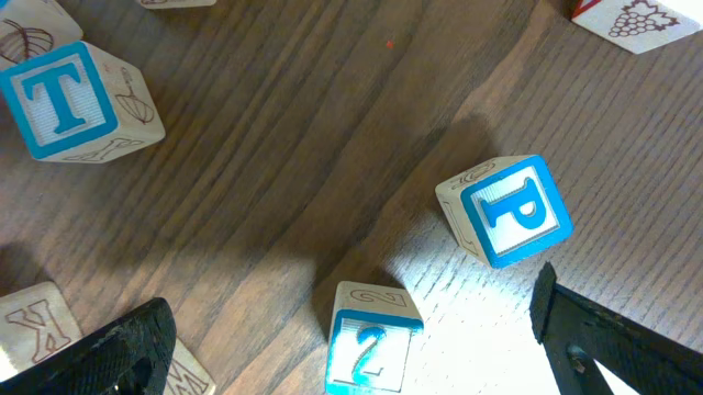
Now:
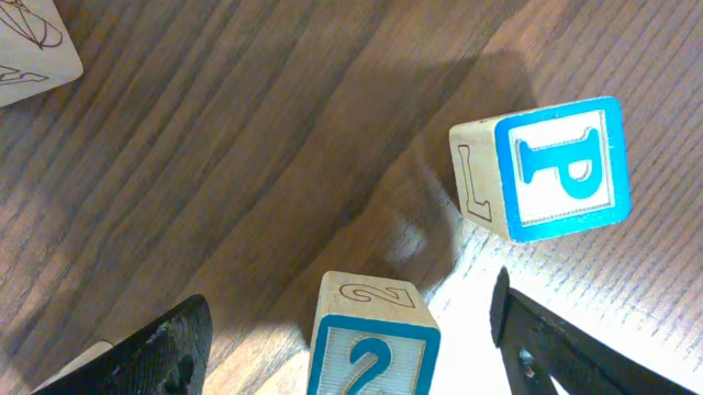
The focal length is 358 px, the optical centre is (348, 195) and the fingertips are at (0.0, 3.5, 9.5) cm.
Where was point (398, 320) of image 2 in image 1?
[392, 314]
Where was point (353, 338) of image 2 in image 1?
[360, 326]
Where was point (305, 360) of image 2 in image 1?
[324, 351]
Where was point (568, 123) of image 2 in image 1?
[511, 179]
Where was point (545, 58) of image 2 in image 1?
[504, 117]
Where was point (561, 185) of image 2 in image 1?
[518, 223]
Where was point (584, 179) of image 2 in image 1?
[533, 214]
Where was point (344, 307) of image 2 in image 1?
[353, 304]
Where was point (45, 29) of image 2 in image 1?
[145, 110]
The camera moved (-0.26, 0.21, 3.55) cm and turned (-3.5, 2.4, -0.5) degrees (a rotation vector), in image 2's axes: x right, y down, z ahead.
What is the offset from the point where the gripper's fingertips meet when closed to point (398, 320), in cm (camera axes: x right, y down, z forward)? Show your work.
Match in image 1: (392, 314)
Lens distortion: small
Without the rotation = (392, 314) rotated by (3.5, -2.4, 0.5) degrees = (375, 290)
Parallax in y = 290 - 320 = -30 px
Pixels from centre = 290 - 195 = 95 px
Depth = (focal length * move down - pixels from centre * move ahead) / parallax = (358 * 0.21 - 95 * 3.55) / (-30) = (75.18 - 337.25) / (-30) = -262.07 / (-30) = 8.7 cm
Right of the camera = (x - centre x) * depth / focal length = (398 - 348) * 8.7 / 358 = 1.2 cm
Down from the camera = (y - centre y) * depth / focal length = (320 - 195) * 8.7 / 358 = 3.0 cm
From the fingertips = (right, down, depth) - fingertips = (1.2, 3.0, 8.7) - (0.0, 3.5, 9.5) = (1.2, -0.5, -0.8) cm
Between the fingers? yes
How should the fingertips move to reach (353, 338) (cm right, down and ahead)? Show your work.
Match in image 1: (360, 326)
Lens distortion: small
Without the rotation = (360, 326) rotated by (3.5, -2.4, 0.5) degrees = (344, 302)
Parallax in y = 302 - 338 = -36 px
Pixels from centre = 302 - 195 = 107 px
Depth = (focal length * move down - pixels from centre * move ahead) / parallax = (358 * 0.21 - 107 * 3.55) / (-36) = (75.18 - 379.85) / (-36) = -304.67 / (-36) = 8.5 cm
Right of the camera = (x - centre x) * depth / focal length = (353 - 348) * 8.5 / 358 = 0.1 cm
Down from the camera = (y - centre y) * depth / focal length = (338 - 195) * 8.5 / 358 = 3.4 cm
From the fingertips = (right, down, depth) - fingertips = (0.1, 3.4, 8.5) - (0.0, 3.5, 9.5) = (0.1, -0.1, -1.0) cm
Between the fingers? yes
